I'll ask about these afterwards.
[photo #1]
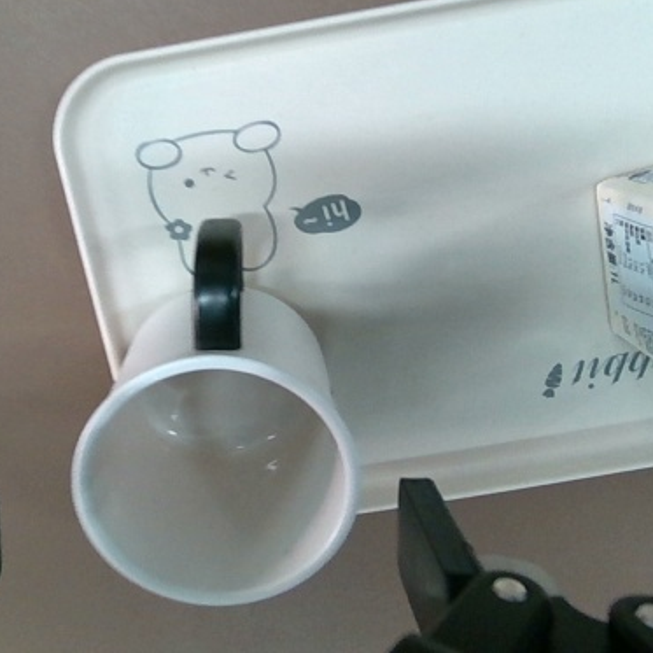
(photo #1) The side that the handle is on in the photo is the left.
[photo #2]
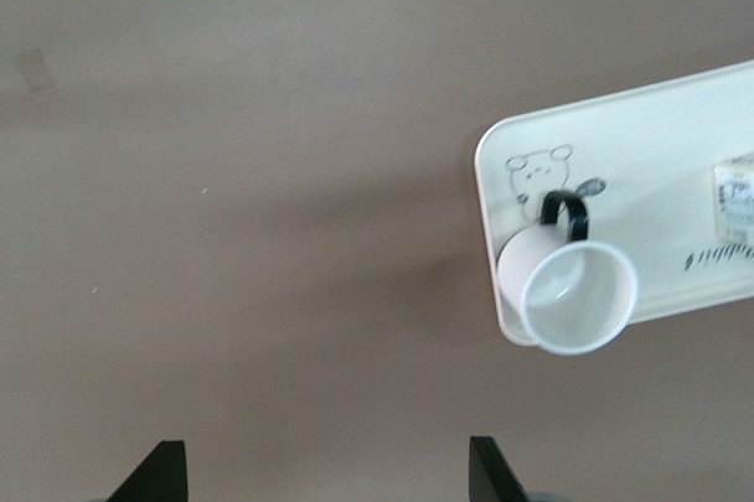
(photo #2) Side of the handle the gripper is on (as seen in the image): left
